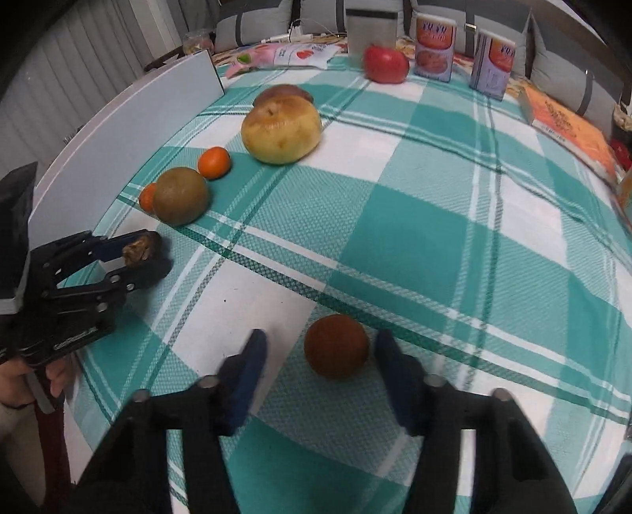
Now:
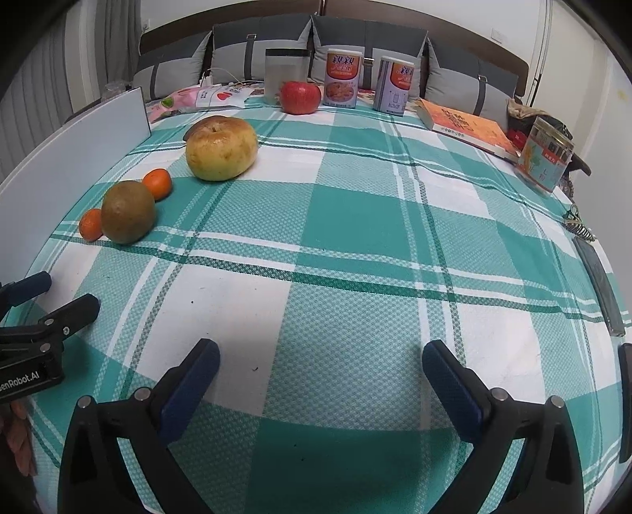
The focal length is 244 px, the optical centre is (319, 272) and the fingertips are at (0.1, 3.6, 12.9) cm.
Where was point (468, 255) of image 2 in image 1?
[520, 312]
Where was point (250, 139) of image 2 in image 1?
[309, 124]
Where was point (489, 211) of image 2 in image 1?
[567, 255]
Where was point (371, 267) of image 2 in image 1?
[402, 305]
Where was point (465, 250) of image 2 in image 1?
[519, 304]
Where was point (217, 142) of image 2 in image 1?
[270, 129]
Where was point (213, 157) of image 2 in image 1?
[266, 144]
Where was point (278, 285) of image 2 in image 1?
[303, 303]
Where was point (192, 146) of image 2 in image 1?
[245, 130]
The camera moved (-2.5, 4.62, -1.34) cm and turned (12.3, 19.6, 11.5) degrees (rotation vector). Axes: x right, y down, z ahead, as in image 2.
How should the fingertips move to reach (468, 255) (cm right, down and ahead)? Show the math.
Same point in image 1: (520, 312)
Lens distortion: noticeable, but triangulation still works here
With the camera's turn undone = (520, 312) rotated by (-12.3, -19.6, -11.5) degrees = (420, 327)
Shift in y = 327 - 255 = 72 px
Pixels from centre = 327 - 272 = 55 px
Depth = (focal length × move down - pixels from centre × move ahead) / shift = (244 × 4.62 - 55 × (-1.34)) / 72 = (1127.28 - (-73.7)) / 72 = 1200.98 / 72 = 16.7 cm
Right of the camera ≈ 11.8 cm
Down from the camera ≈ -1.3 cm
From the fingertips = (right, down, depth) - fingertips = (11.8, -1.3, 16.7) - (0.1, 3.6, 12.9) = (11.7, -4.9, 3.8) cm
Would closing now pinch that exact spot? no
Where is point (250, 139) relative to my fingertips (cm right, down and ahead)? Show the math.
Same point in image 1: (309, 124)
Lens distortion: noticeable, but triangulation still works here
With the camera's turn undone = (309, 124) rotated by (-12.3, -19.6, -11.5) degrees = (201, 192)
Shift in y = 192 - 139 = 53 px
Pixels from centre = 192 - 272 = -80 px
Depth = (focal length × move down - pixels from centre × move ahead) / shift = (244 × 4.62 - (-80) × (-1.34)) / 53 = (1127.28 - 107.2) / 53 = 1020.08 / 53 = 19.2 cm
Right of the camera ≈ -6.3 cm
Down from the camera ≈ -12.1 cm
From the fingertips = (right, down, depth) - fingertips = (-6.3, -12.1, 19.2) - (0.1, 3.6, 12.9) = (-6.4, -15.7, 6.3) cm
Would closing now pinch that exact spot? no
